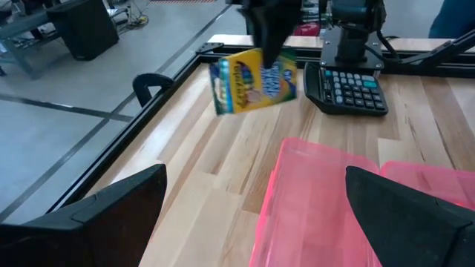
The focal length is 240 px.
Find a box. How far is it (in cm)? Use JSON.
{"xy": [253, 79], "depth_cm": 26.5}
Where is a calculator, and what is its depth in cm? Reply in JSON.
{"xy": [352, 87], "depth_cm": 43.6}
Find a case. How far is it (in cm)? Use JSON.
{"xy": [315, 200], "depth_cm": 30.4}
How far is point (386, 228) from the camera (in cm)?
8.2
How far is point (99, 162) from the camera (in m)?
0.38
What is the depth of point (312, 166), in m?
0.34
